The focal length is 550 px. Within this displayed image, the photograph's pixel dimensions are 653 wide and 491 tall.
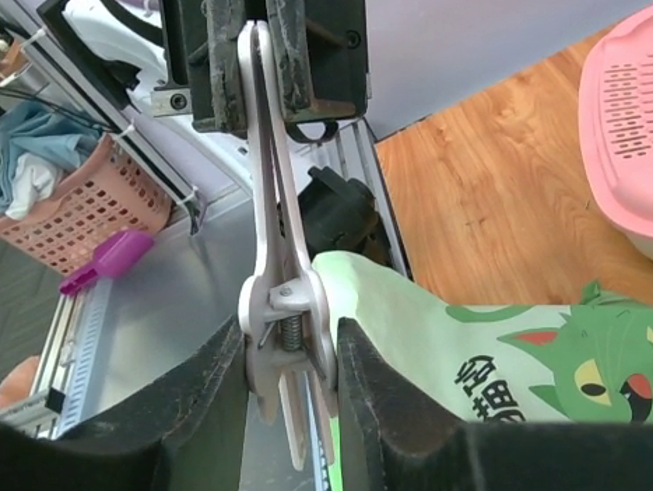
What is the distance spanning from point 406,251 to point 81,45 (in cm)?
37.5

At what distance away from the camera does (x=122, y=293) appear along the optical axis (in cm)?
83.4

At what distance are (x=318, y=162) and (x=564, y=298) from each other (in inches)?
16.23

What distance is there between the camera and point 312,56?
18.1 cm

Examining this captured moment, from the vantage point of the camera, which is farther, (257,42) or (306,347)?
(306,347)

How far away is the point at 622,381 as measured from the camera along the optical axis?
0.31 m

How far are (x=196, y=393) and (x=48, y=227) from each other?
83.1 cm

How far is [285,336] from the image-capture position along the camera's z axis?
0.14m

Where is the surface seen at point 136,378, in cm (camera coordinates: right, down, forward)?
(-24.4, 17.1, 68.9)

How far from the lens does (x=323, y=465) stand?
1.583 ft

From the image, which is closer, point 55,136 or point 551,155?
point 551,155

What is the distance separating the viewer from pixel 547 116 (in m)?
0.63

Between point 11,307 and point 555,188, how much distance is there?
2910 mm

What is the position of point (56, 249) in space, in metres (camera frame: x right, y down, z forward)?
(-0.428, 0.007, 0.852)

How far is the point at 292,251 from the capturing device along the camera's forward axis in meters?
0.14

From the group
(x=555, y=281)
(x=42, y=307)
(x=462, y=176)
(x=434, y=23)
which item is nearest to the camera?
(x=555, y=281)

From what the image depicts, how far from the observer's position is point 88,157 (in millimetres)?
758
